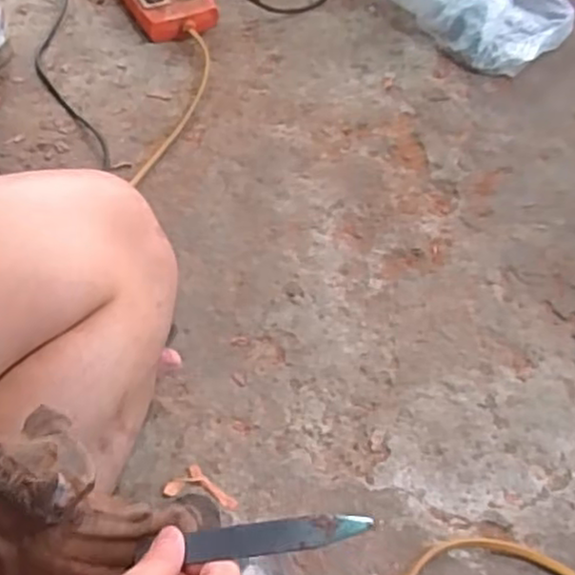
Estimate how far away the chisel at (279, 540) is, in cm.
38.3
